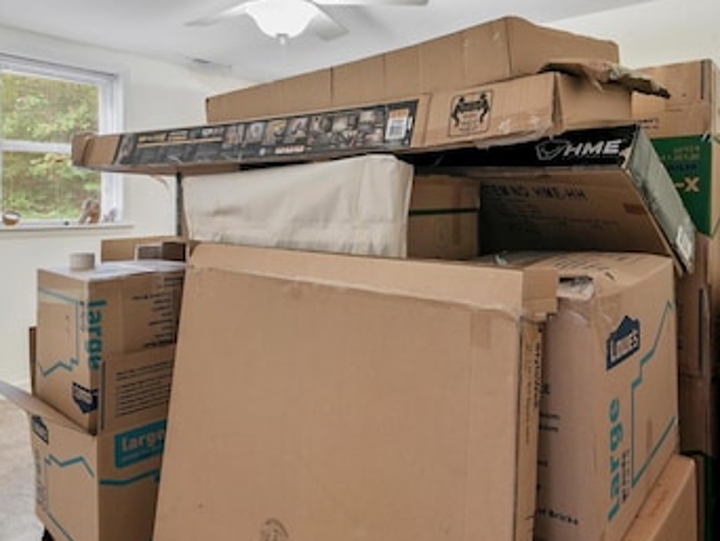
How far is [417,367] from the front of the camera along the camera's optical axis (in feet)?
3.48

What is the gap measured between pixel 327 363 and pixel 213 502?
469 millimetres

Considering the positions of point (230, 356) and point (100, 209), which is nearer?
point (230, 356)

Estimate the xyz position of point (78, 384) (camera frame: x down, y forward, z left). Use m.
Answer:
(0.32, 1.73, 0.82)

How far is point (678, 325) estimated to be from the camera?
167cm

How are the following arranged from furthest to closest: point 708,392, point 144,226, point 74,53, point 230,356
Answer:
1. point 144,226
2. point 74,53
3. point 708,392
4. point 230,356

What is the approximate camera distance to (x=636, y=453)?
1.15 metres

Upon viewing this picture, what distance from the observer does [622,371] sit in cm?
108

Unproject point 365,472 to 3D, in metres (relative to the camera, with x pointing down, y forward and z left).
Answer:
(0.36, 1.12, -0.01)

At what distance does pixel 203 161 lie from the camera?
4.76ft

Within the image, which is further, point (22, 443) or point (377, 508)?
point (22, 443)

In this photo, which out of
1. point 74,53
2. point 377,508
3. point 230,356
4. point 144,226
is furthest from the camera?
point 144,226

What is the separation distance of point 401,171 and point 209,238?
714 millimetres

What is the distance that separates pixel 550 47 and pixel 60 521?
203cm

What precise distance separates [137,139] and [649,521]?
158 cm

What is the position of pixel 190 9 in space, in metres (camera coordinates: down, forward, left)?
(-1.55, 3.16, 1.01)

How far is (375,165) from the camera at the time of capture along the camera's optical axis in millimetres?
1175

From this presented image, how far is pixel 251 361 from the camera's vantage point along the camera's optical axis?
1.34 metres

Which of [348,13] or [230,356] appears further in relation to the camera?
[348,13]

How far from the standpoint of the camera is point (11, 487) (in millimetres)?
2585

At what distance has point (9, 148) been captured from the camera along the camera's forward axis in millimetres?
3647

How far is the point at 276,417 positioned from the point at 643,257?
3.03 feet

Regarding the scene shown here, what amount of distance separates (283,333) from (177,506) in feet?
1.79
